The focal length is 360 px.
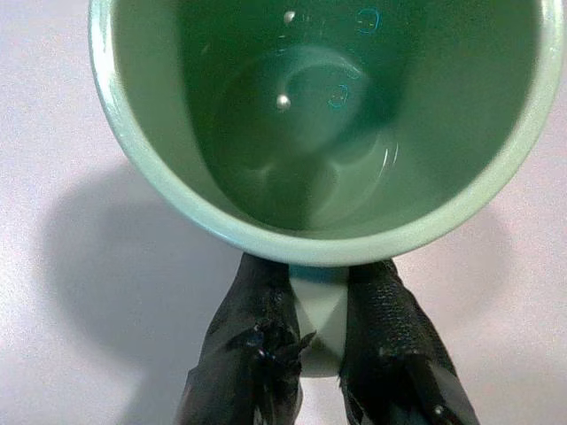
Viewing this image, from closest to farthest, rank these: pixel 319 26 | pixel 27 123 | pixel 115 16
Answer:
pixel 115 16, pixel 319 26, pixel 27 123

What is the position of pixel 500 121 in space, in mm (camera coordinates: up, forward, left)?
(16, 65, -39)

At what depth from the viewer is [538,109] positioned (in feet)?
0.198

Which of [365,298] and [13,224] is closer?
[365,298]

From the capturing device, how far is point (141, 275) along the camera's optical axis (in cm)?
14.5

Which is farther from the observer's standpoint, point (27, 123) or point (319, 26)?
point (27, 123)

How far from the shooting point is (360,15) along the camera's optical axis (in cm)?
11.0

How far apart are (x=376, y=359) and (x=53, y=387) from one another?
0.129 metres

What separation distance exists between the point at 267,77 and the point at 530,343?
152 millimetres

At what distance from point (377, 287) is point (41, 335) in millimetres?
133

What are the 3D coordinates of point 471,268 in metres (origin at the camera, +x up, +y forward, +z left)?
(-0.026, 0.155, -0.081)

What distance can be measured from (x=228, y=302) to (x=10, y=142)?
0.141 m

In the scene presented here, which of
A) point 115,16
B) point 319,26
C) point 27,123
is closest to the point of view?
point 115,16

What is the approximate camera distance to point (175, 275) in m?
0.146

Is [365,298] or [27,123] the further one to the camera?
[27,123]

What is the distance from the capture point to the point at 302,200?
11.9 centimetres

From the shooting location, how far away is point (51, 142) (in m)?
0.154

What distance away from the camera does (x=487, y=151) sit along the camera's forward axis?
0.209 feet

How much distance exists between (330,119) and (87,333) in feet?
0.402

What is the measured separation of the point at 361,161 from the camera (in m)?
0.127

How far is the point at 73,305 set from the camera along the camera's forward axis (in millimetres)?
139

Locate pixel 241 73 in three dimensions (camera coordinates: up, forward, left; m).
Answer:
(0.045, 0.118, 0.014)

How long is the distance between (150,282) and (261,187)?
67 mm
